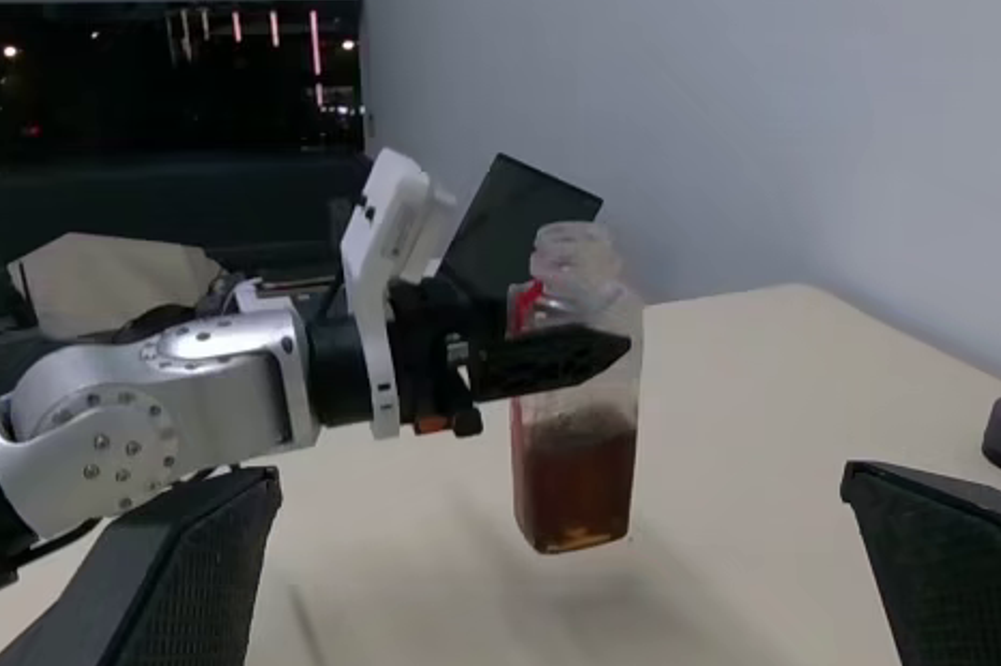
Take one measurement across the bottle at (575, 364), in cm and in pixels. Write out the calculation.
Real size ≈ 16.0 cm
Edge pixels: (575, 224), (575, 548)
Size in the image = 548 − 224 = 324 px
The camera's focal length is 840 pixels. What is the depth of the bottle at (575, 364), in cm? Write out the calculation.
Depth = focal length × real size / size in the image = 840 × 16.0 / 324 = 41.5 cm
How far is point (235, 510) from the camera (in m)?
0.088
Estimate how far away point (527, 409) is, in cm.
38.0
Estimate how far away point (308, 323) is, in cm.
33.5
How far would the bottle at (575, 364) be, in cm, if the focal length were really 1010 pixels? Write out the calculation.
Depth = focal length × real size / size in the image = 1010 × 16.0 / 324 = 49.9 cm
